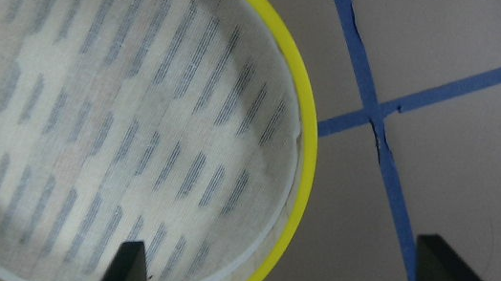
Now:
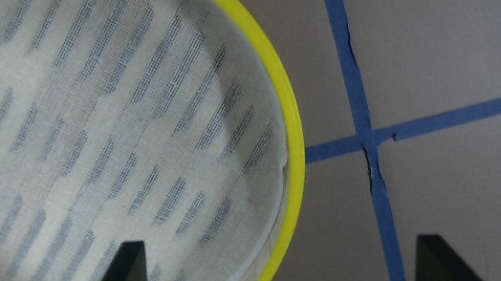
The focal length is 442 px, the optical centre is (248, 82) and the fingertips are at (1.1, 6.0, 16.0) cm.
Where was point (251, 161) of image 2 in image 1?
[266, 134]
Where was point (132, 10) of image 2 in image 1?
out of view
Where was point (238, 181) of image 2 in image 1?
[255, 154]
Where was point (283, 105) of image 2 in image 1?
[295, 80]
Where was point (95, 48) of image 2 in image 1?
[118, 34]
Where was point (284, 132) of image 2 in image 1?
[296, 106]
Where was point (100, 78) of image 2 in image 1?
[124, 63]
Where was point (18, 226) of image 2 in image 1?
[52, 205]
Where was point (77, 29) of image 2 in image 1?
[102, 17]
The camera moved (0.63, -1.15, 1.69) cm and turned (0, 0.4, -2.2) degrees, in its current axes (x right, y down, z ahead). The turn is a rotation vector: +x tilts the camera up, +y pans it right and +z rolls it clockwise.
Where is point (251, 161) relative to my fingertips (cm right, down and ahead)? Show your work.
In image 1: (266, 134)
Lens distortion: small
Corrected for the turn = (266, 134) rotated by (0, -0.4, 2.2) degrees = (261, 135)
Parallax in y = 135 - 161 = -26 px
Pixels from centre = 135 - 82 = 53 px
Depth = (focal length * move down - pixels from centre * move ahead) / parallax = (442 * (-1.15) - 53 * 1.69) / (-26) = (-508.3 - 89.57) / (-26) = -597.87 / (-26) = 23.0 cm
Right of the camera = (x - centre x) * depth / focal length = (251 - 248) * 23.0 / 442 = 0.2 cm
Down from the camera = (y - centre y) * depth / focal length = (161 - 82) * 23.0 / 442 = 4.1 cm
From the fingertips = (right, down, depth) - fingertips = (0.2, 4.1, 23.0) - (1.1, 6.0, 16.0) = (-0.9, -1.9, 7.0) cm
Would closing now pinch that exact spot? no
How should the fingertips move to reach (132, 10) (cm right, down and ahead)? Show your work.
In image 1: out of view, so can't triangulate
Depth by eye: about 22.2 cm
Right of the camera = (x - centre x) * depth / focal length = (132 - 248) * 22.2 / 442 = -5.8 cm
Down from the camera = (y - centre y) * depth / focal length = (10 - 82) * 22.2 / 442 = -3.6 cm
From the fingertips = (right, down, depth) - fingertips = (-5.8, -3.6, 22.2) - (1.1, 6.0, 16.0) = (-6.9, -9.6, 6.2) cm
Would closing now pinch that exact spot? no
